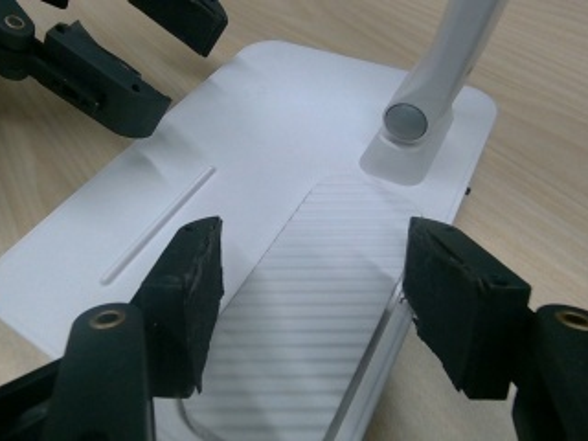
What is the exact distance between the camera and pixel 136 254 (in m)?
0.12

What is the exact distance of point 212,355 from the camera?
0.09 m

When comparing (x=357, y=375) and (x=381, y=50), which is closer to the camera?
(x=357, y=375)

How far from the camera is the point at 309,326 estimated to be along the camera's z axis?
11.0cm

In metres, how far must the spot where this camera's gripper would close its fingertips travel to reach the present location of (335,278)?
0.01

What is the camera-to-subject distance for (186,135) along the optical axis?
0.526 ft

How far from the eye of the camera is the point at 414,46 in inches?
8.79

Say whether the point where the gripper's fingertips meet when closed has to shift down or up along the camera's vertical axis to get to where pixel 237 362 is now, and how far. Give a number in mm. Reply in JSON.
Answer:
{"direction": "down", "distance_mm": 28}

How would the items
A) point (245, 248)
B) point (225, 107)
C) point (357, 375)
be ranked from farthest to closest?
1. point (225, 107)
2. point (245, 248)
3. point (357, 375)

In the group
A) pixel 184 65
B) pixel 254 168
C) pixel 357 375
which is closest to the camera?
pixel 357 375

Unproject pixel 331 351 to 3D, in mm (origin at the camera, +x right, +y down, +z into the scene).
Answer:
(10, 35, 106)

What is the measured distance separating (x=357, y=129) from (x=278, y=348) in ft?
0.30

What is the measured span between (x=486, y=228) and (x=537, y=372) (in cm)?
9.2

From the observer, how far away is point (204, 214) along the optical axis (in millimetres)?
134

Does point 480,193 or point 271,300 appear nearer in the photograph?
point 271,300

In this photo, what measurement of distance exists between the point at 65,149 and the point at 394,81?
147 millimetres

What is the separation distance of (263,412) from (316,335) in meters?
0.02

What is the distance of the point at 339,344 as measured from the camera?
0.11 meters

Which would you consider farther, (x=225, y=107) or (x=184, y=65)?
(x=184, y=65)

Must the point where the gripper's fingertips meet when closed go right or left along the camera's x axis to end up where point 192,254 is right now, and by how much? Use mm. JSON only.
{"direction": "left", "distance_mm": 24}

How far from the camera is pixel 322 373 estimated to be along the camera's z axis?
10.3 centimetres

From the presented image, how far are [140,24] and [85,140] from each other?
10.4 cm

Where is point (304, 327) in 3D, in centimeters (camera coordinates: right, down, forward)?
(0.3, 3.0, 11.0)

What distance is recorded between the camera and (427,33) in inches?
9.10

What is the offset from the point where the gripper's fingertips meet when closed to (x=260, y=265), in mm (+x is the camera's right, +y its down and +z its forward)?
(-15, 7, 9)

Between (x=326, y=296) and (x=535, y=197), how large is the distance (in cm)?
9.9

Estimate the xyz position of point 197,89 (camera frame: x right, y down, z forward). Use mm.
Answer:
(-44, -60, 179)
